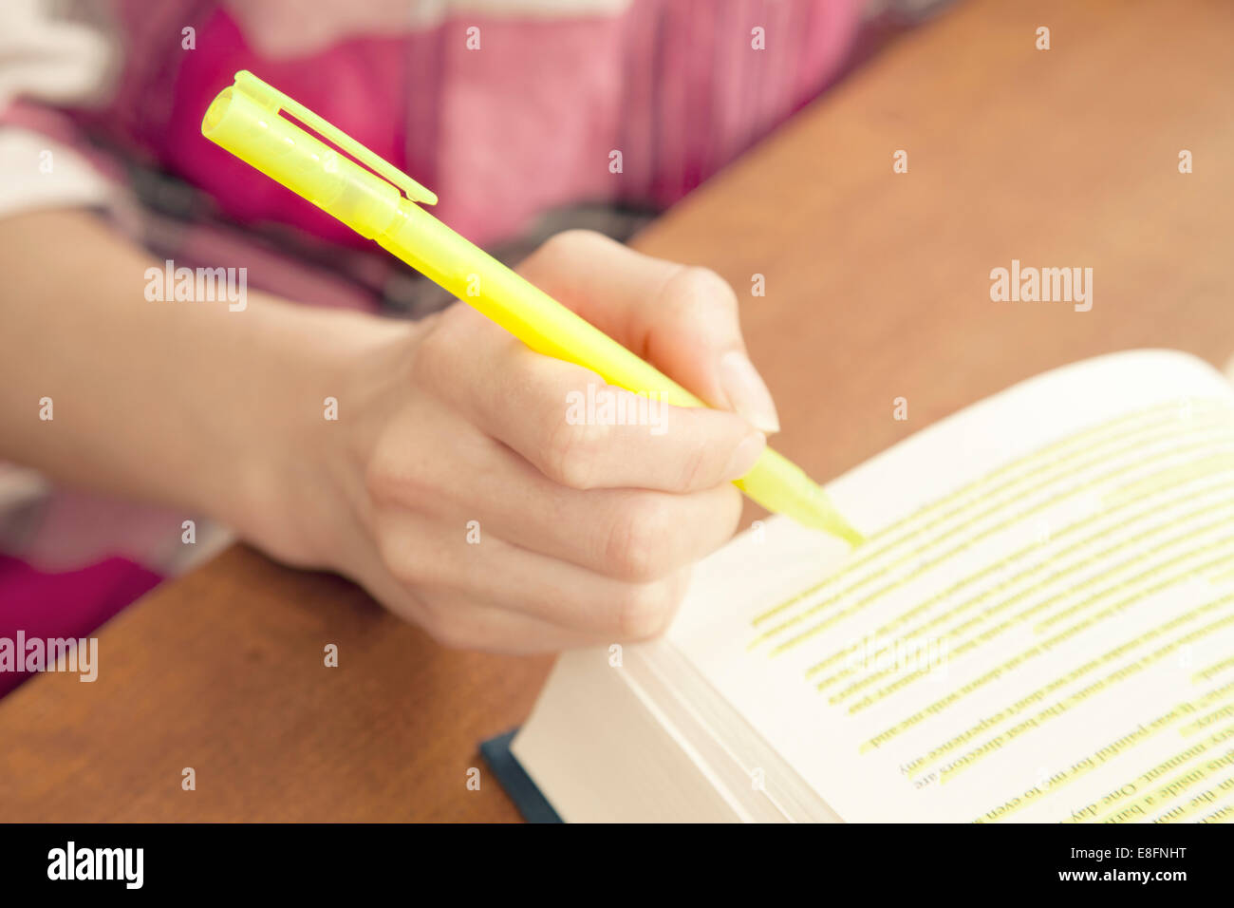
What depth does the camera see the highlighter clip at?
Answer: About 0.252 m.
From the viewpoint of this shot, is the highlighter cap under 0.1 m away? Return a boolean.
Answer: False
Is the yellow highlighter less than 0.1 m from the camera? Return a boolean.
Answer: False
